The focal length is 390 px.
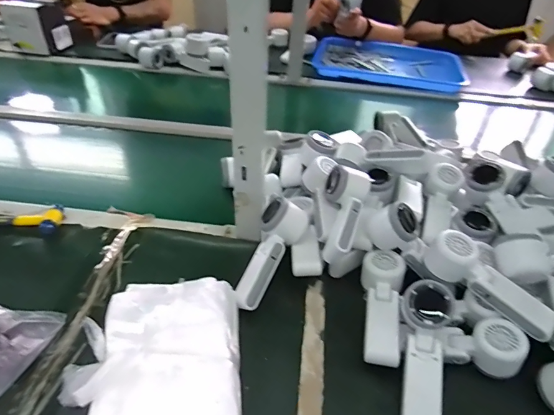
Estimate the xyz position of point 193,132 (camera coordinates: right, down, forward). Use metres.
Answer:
(-0.199, -0.181, 0.922)

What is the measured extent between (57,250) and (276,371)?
39.6 cm

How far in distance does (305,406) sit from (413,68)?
118.7 cm

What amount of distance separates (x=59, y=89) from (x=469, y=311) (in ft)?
4.59

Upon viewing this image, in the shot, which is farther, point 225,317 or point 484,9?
point 484,9

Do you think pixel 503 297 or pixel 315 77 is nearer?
pixel 503 297

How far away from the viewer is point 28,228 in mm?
632

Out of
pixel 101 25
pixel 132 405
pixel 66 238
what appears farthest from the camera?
pixel 101 25

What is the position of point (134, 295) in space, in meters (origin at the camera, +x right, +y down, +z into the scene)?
(-0.183, 0.113, 0.495)

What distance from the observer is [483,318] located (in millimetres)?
496

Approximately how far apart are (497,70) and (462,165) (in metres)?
0.88

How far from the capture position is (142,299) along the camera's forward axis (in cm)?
48.8

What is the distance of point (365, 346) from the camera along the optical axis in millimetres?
466

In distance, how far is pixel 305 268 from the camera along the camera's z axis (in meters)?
0.54

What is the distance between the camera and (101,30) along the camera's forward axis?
4.628 ft

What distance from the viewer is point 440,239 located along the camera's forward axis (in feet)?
1.69

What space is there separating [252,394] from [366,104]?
53.39 inches

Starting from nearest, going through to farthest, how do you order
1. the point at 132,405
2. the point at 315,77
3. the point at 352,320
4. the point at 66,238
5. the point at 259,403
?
the point at 132,405
the point at 259,403
the point at 352,320
the point at 66,238
the point at 315,77

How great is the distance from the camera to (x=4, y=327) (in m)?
0.45

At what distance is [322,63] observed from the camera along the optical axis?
1.24 metres

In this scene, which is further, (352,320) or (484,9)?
(484,9)

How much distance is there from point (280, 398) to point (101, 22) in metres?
1.44

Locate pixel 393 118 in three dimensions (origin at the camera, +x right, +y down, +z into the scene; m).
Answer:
(0.272, -0.208, 0.900)
